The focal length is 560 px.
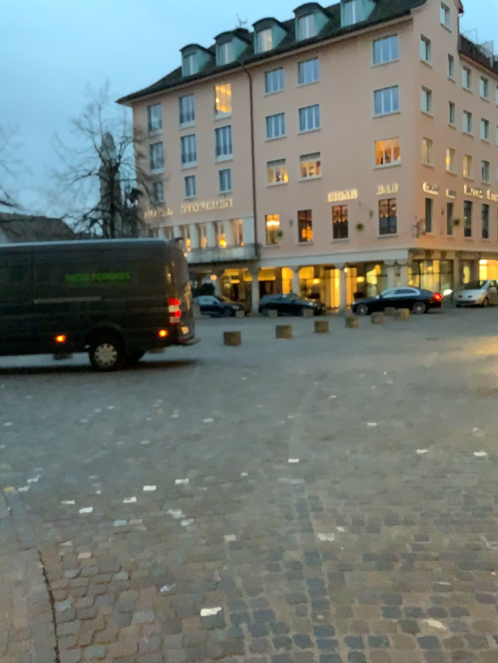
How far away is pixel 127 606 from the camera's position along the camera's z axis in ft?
8.34

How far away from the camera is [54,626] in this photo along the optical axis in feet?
7.93

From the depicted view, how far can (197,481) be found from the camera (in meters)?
4.28

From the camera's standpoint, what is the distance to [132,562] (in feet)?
9.75

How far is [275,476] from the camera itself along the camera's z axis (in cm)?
429

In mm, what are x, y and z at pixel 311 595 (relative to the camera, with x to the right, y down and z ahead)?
(290, 1243, 2551)

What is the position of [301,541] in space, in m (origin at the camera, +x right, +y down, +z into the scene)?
(0.30, 1.22, 3.13)

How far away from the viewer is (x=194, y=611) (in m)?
2.47

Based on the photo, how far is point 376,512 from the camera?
3492 mm

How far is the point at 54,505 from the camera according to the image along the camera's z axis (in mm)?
3951

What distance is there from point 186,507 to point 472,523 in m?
1.79

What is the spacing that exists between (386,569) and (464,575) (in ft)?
1.20

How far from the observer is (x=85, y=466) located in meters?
4.86

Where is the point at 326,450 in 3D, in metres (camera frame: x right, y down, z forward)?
(0.69, 1.11, 4.90)
